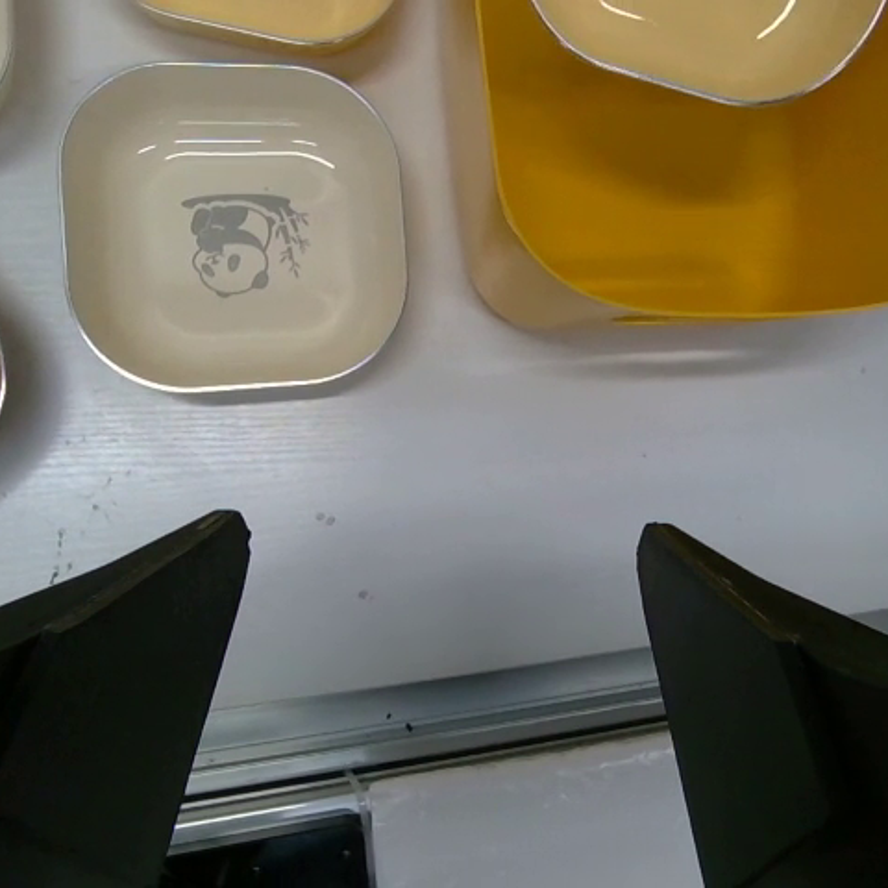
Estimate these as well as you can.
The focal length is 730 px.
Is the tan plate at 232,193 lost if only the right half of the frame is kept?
yes
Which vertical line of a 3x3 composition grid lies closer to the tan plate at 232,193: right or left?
left
